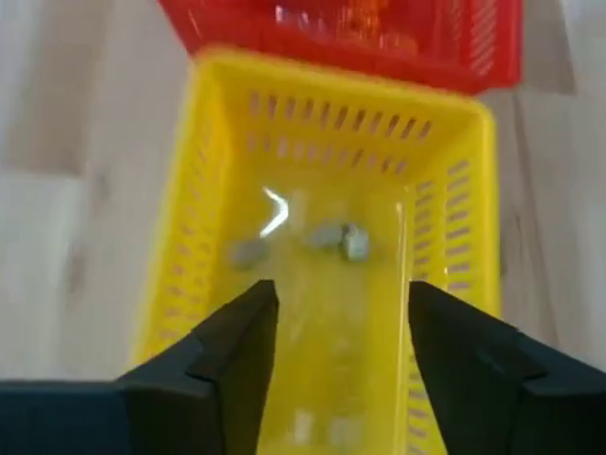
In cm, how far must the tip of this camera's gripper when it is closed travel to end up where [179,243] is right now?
6.3

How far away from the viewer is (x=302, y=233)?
19.2 centimetres

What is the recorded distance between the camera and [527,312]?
0.201 meters

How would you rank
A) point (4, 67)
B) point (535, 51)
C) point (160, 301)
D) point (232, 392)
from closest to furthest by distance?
point (232, 392), point (160, 301), point (4, 67), point (535, 51)

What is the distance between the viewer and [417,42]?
0.224 meters

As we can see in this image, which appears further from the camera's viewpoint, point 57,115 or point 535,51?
point 535,51

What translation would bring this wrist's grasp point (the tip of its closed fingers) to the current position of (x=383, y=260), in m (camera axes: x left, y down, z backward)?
(-0.026, -0.004, -0.085)

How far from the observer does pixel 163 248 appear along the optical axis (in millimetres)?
127

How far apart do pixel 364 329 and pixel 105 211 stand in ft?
0.418

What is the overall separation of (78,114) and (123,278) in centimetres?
8.1

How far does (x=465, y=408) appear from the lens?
75 millimetres

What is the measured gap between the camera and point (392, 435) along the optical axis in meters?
0.173

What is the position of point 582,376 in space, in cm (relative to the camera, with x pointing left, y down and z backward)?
(-4.2, 2.2, -5.9)

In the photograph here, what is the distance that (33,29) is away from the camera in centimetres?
19.9

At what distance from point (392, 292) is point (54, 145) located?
0.169 metres

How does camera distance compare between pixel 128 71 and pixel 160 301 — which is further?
pixel 128 71

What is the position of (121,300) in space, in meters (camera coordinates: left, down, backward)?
(0.077, 0.031, -0.175)

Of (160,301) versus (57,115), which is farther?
(57,115)

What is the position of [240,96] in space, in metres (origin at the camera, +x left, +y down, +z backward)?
(0.025, -0.051, -0.161)

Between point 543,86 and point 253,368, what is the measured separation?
0.248 m

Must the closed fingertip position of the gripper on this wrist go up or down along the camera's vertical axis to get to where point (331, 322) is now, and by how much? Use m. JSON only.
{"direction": "down", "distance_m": 0.023}

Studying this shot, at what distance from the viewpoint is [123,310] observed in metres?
0.174

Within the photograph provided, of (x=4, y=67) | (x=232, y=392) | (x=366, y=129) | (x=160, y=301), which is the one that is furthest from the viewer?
(x=4, y=67)

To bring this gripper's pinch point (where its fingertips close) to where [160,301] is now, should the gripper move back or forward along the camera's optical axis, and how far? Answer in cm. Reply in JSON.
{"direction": "forward", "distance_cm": 1.9}

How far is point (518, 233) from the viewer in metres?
0.211

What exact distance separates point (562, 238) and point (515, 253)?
3.1cm

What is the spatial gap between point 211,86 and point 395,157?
0.086 m
